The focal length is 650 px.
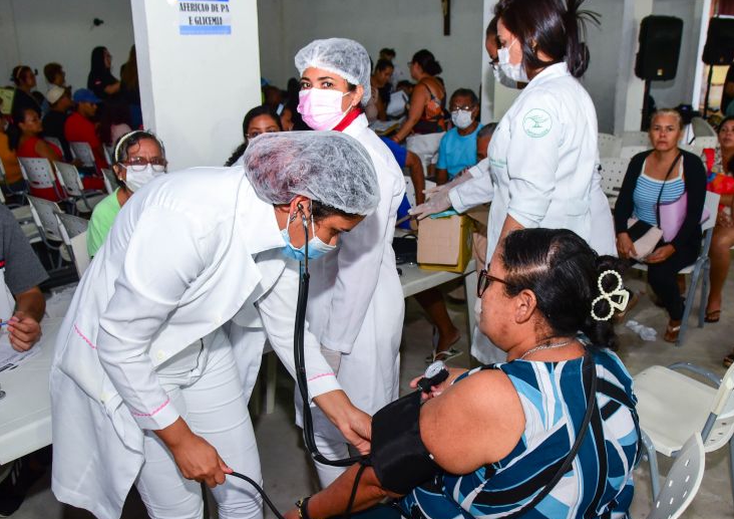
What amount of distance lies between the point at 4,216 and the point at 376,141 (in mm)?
1187

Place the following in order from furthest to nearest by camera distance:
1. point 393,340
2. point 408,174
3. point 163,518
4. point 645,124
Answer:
point 645,124 → point 408,174 → point 393,340 → point 163,518

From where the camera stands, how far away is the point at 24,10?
890 cm

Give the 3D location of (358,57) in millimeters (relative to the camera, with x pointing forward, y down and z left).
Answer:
(2092, -646, 27)

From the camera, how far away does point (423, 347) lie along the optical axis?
381 centimetres

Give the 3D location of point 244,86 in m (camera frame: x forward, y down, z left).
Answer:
(3.21, -0.85, 0.61)

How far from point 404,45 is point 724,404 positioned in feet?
29.9

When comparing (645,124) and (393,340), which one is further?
(645,124)

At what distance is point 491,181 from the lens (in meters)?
2.73

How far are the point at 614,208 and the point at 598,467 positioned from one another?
10.8 feet

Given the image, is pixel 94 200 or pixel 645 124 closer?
pixel 94 200

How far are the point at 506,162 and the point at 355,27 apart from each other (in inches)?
360

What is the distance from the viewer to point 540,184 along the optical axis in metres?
2.17

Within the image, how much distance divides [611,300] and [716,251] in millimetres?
3318

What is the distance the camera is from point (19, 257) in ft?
6.90

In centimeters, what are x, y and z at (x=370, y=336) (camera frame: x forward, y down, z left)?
(202, 24, -1)

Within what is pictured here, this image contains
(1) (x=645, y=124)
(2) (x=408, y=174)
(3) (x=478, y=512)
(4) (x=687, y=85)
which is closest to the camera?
(3) (x=478, y=512)

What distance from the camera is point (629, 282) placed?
4.72m

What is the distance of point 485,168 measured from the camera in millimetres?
2878

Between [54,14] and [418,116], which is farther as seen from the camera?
[54,14]

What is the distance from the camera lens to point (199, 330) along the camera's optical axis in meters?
1.43

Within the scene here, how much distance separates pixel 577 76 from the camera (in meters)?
2.39

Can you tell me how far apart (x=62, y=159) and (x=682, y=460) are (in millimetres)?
6096
